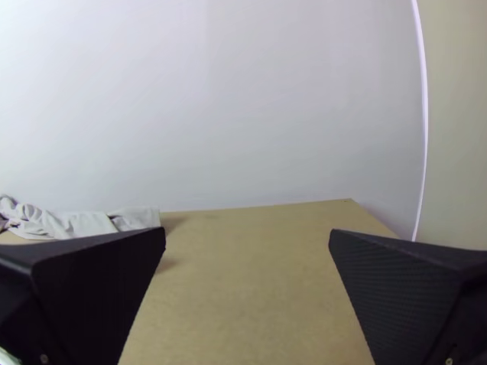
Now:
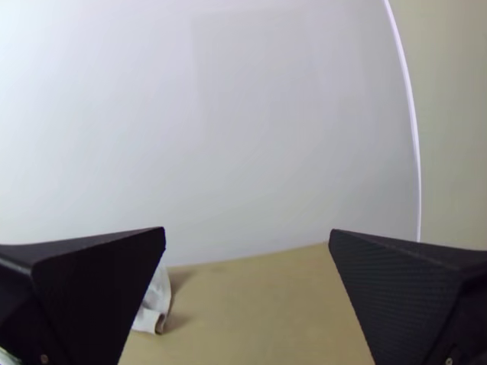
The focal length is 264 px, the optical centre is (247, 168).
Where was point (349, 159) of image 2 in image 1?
[356, 119]
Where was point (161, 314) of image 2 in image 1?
hidden
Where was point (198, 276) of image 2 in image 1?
[191, 222]
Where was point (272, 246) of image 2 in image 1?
[270, 199]
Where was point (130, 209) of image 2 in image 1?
[127, 148]
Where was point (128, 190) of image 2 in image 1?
[127, 128]
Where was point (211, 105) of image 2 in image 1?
[221, 48]
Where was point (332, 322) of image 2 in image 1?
[329, 276]
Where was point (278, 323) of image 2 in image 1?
[271, 272]
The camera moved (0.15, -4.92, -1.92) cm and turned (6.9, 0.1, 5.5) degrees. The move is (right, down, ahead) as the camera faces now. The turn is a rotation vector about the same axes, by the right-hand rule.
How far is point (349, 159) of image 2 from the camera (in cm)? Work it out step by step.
In image 1: (356, 119)
Lens distortion: too large to triangulate
Estimated depth ≈ 62.3 cm
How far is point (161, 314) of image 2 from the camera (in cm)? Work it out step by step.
In image 1: hidden, so can't triangulate
Estimated depth ≈ 35.2 cm
